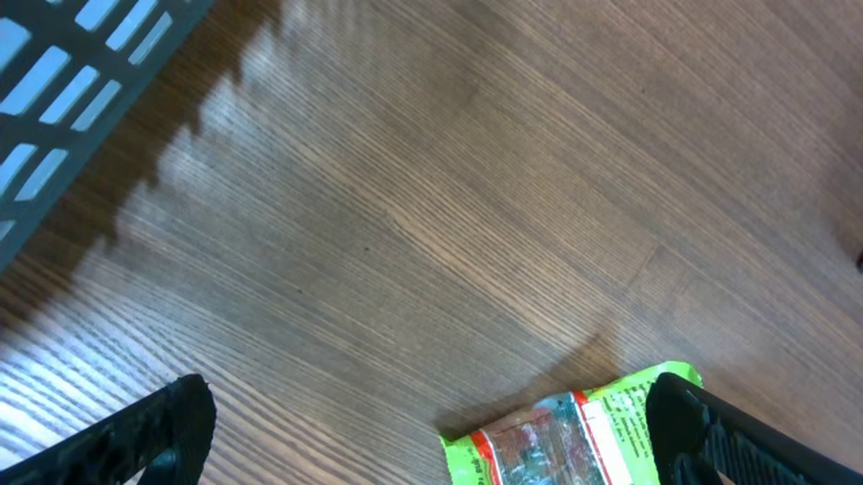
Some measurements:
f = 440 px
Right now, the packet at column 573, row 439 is 213 millimetres from the gripper tips.
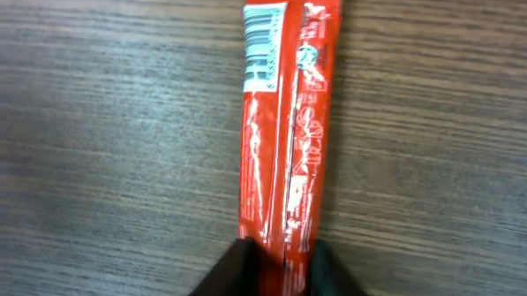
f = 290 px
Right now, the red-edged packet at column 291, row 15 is 77 millimetres from the gripper tips.
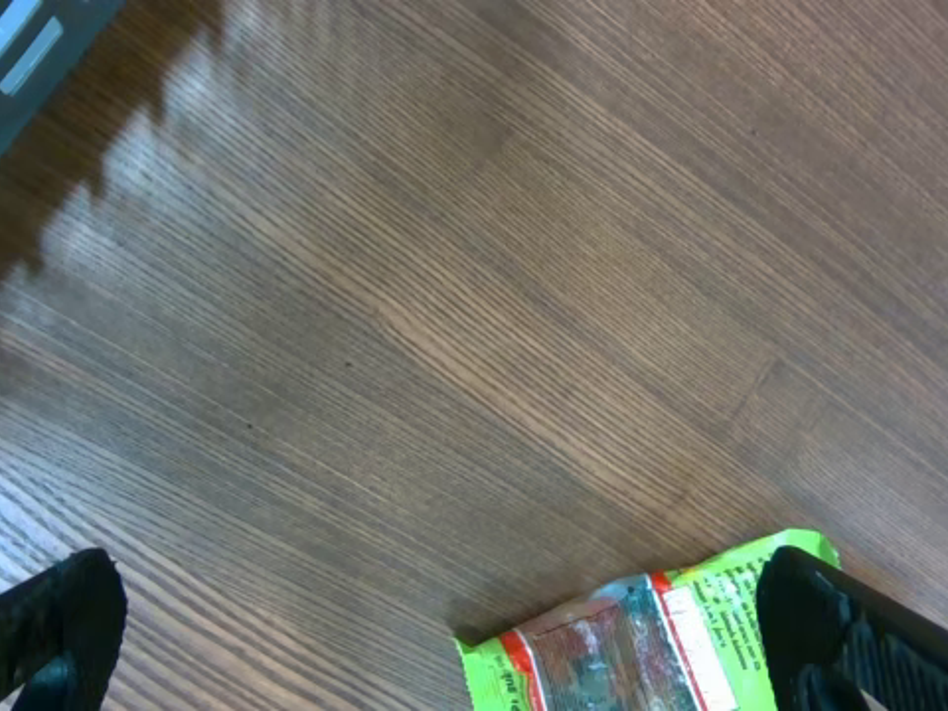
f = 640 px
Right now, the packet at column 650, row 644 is 213 millimetres from the gripper tips.
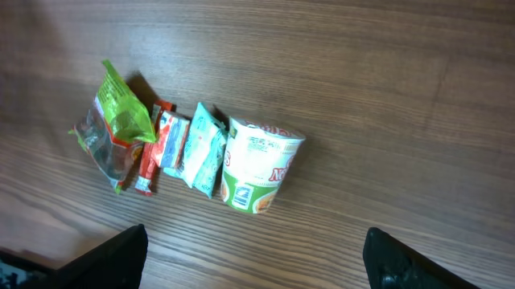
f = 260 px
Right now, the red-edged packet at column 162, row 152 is 294 millimetres from the gripper tips.
